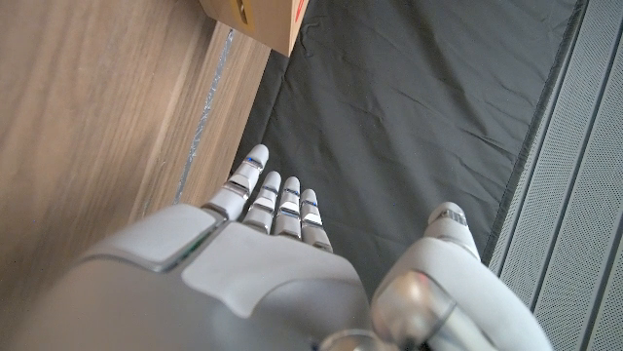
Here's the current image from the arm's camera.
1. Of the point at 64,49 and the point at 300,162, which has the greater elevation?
It's the point at 300,162.
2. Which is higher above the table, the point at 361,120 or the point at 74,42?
It's the point at 361,120.
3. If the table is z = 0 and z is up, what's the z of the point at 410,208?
It's 50.5 cm up.
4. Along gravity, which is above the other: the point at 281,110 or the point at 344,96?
It's the point at 344,96.
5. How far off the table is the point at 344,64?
It's 18.7 cm up.
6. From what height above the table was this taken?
It's 11.8 cm up.
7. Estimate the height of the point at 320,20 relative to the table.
It's 9.0 cm up.
